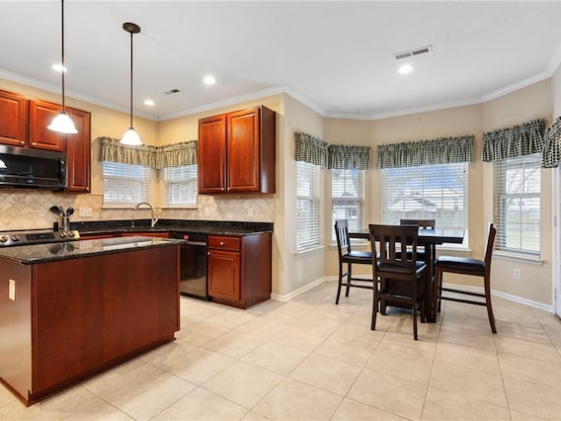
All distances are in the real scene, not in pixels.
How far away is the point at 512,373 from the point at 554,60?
3.18 meters

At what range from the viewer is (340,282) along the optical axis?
12.6 ft

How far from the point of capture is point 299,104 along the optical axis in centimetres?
441

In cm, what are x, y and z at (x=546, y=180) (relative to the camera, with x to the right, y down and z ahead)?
(308, -35, 376)

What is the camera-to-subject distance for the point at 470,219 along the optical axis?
4.56 m

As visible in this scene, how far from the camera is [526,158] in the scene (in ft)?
13.2

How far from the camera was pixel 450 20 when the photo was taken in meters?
2.67

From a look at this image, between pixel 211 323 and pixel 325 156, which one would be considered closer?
pixel 211 323

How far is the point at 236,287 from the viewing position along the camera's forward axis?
3654 mm

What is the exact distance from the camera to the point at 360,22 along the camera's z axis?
2.66 meters

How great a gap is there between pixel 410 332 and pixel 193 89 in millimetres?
3828

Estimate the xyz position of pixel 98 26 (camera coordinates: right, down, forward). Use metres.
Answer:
(-1.58, -1.59, 2.63)

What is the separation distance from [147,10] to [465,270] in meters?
3.72

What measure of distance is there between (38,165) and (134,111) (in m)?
1.79

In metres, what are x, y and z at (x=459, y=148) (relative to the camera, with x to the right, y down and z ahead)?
(2.54, -0.88, 4.54)

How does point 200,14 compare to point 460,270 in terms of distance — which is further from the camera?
point 460,270

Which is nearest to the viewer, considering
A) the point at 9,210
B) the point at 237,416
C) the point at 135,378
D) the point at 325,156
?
the point at 237,416

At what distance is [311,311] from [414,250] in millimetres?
1370

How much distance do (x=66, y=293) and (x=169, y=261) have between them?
2.75 feet

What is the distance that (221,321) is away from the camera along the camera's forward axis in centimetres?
328

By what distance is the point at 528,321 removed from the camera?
3.38 meters

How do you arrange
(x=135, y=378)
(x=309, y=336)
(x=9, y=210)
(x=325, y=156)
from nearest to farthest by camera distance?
1. (x=135, y=378)
2. (x=309, y=336)
3. (x=9, y=210)
4. (x=325, y=156)

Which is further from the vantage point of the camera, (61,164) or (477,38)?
(61,164)
